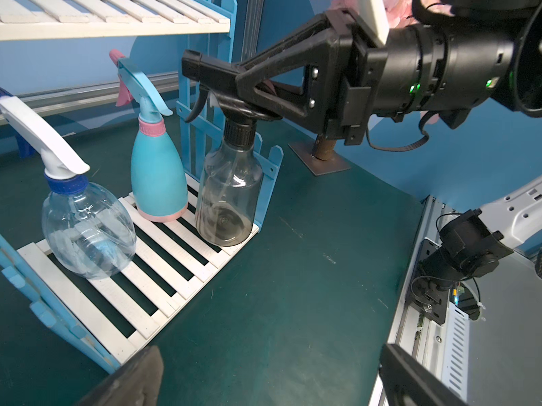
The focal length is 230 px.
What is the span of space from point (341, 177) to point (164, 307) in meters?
0.489

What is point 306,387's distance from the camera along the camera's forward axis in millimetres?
280

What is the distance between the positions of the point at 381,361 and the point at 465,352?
1.422ft

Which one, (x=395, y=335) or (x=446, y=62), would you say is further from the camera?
(x=395, y=335)

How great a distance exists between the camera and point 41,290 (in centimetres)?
15.8

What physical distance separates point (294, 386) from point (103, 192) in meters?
0.313

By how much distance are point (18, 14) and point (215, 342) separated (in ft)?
1.046

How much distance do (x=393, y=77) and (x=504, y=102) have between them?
95 millimetres

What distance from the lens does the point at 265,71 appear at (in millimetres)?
176

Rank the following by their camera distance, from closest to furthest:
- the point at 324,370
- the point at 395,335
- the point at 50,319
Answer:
the point at 50,319, the point at 324,370, the point at 395,335

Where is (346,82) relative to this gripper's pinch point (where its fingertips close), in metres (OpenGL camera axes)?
(0.052, 0.133, -0.070)

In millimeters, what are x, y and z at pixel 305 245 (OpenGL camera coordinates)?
(65, -77, -426)

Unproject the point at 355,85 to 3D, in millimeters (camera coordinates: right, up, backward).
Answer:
(59, 76, -163)

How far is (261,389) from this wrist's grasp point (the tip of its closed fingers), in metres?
0.236

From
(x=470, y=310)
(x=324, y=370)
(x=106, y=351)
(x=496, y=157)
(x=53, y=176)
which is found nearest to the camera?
(x=53, y=176)

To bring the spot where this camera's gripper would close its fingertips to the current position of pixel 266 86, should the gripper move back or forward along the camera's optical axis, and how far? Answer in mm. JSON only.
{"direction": "forward", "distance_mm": 101}

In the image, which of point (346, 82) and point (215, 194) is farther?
point (215, 194)

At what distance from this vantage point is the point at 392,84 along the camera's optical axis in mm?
165

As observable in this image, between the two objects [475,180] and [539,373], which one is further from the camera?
[475,180]

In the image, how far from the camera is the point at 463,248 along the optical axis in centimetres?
37.5

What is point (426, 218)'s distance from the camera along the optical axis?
569 mm

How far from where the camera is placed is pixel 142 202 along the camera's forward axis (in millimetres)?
342

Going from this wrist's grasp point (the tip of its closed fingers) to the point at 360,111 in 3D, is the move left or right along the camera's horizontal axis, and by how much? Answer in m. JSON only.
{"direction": "right", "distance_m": 0.065}

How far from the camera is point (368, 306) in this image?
37.7 centimetres

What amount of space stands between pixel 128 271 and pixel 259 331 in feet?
0.642

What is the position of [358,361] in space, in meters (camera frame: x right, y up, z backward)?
(0.125, -0.213, -0.316)

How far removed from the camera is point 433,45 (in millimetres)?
160
